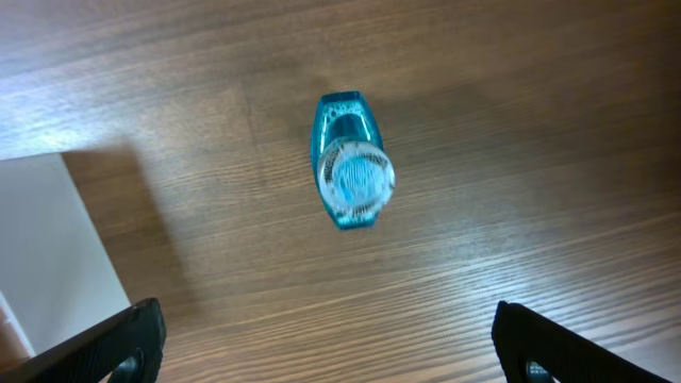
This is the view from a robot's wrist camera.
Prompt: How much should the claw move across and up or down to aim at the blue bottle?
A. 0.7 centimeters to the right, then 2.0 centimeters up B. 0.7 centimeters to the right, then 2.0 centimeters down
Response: A. 0.7 centimeters to the right, then 2.0 centimeters up

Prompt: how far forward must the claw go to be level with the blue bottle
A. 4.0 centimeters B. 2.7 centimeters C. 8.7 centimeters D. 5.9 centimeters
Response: D. 5.9 centimeters

